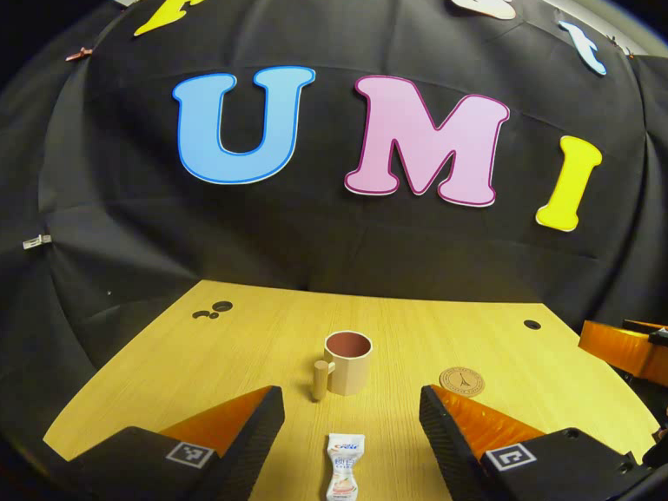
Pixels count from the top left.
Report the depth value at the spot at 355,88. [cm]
Approximately 49.8 cm.
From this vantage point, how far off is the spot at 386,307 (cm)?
Depth: 68.6 cm.
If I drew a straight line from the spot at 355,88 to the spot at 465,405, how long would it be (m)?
Best guess: 0.620 m.
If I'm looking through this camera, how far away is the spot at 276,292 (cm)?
The camera is 73.1 cm from the spot at 276,292.
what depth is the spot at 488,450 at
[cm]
About 6.4 cm from the camera.
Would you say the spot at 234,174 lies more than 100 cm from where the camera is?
No.
